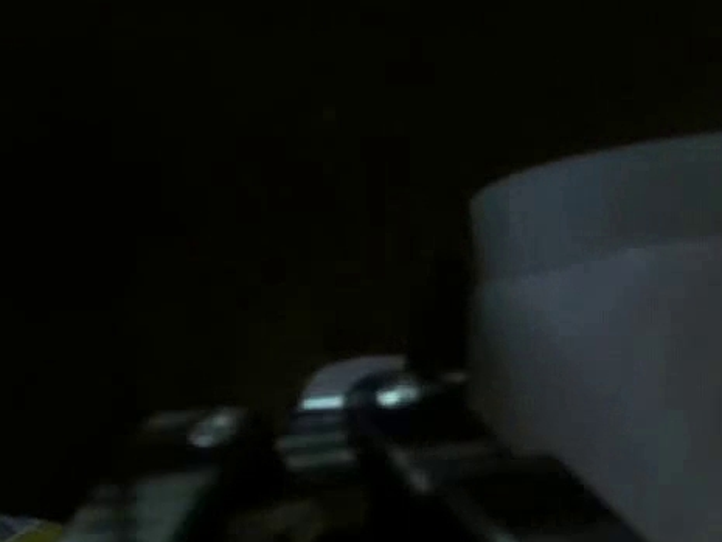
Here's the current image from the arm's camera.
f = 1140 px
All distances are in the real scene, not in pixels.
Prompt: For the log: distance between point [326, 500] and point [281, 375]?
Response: approximately 279 millimeters

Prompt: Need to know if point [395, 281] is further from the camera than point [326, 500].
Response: yes

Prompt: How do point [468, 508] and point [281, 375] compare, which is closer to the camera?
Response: point [468, 508]

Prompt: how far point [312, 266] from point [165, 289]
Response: approximately 50 millimeters

